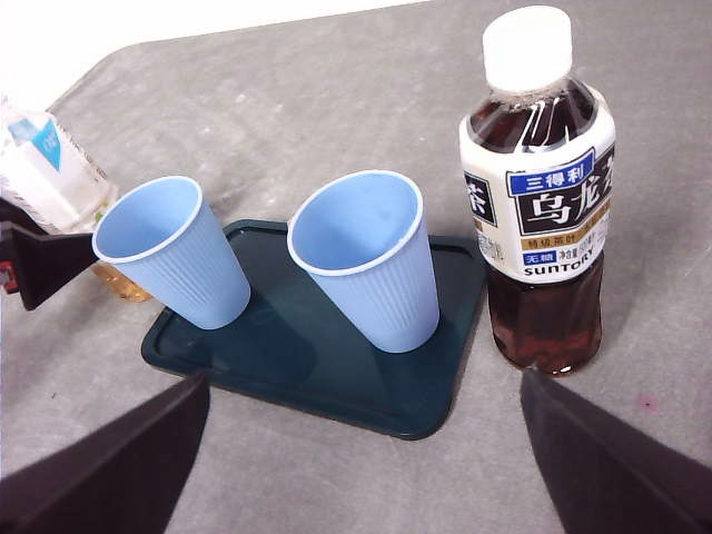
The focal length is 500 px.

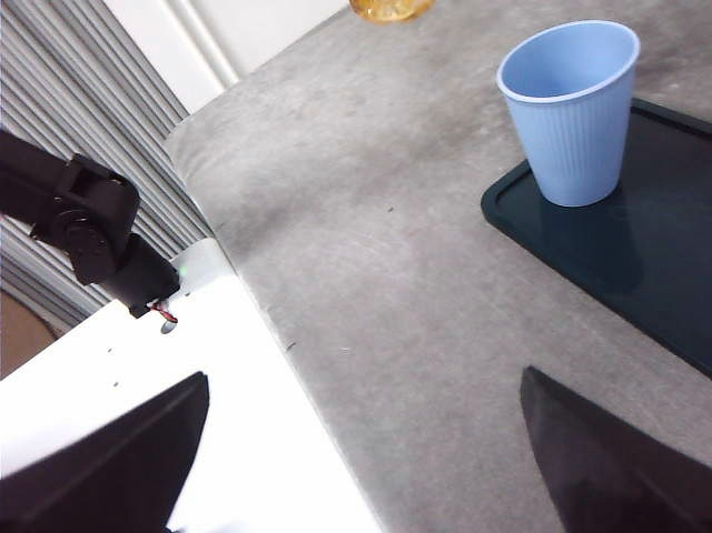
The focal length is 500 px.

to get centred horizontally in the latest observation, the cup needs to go left.
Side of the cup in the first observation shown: left.
